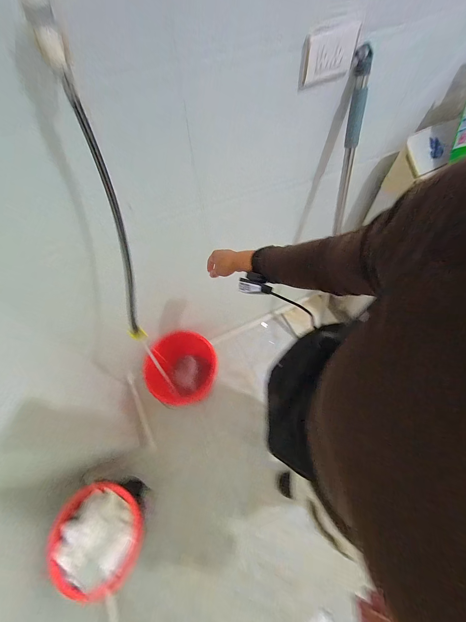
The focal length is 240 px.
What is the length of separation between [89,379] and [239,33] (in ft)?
3.818

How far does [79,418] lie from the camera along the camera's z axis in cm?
99.7

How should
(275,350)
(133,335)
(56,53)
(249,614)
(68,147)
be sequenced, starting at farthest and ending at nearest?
(275,350) → (249,614) → (133,335) → (68,147) → (56,53)

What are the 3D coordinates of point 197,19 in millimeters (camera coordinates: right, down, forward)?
(-58, -474, 399)

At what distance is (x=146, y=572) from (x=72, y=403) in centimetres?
68.3

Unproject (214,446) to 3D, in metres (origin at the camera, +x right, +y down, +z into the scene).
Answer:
(-0.086, 0.644, 1.166)

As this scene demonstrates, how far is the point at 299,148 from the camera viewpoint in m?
0.695

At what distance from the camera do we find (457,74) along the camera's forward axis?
26.96 inches

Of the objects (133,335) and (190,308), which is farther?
(190,308)

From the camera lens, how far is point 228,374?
49.39 inches

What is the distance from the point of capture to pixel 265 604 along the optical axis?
88.9 cm

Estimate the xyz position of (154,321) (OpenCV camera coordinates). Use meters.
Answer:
(-0.366, 0.049, 1.144)

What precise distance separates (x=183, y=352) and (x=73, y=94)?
1.006 m

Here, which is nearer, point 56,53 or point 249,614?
point 56,53

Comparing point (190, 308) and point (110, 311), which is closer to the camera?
point (110, 311)

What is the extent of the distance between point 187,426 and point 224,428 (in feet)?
0.592

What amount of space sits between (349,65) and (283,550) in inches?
60.54

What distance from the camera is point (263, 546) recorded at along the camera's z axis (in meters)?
0.981

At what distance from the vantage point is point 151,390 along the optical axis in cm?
97.9

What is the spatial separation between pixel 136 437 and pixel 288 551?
0.772 m

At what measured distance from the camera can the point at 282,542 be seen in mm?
984

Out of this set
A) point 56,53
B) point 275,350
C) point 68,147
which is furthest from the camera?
point 275,350

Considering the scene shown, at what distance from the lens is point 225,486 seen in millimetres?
1089
